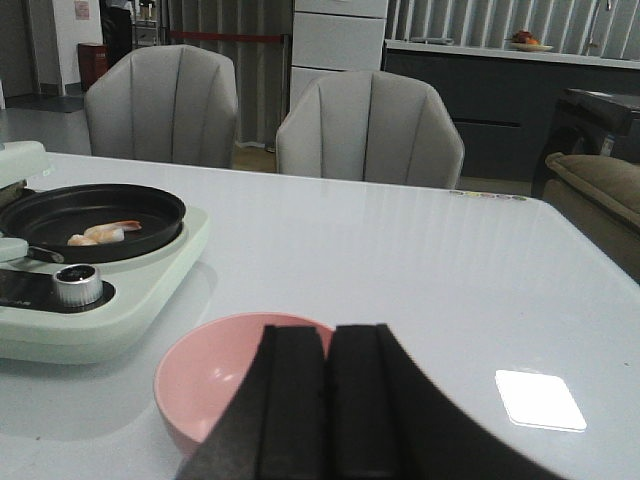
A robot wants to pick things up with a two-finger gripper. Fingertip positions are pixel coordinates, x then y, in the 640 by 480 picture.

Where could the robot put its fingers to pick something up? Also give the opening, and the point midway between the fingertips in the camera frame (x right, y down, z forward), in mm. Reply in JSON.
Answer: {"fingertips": [[37, 297], [117, 285]], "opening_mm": 55, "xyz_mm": [-181, 48, 376]}

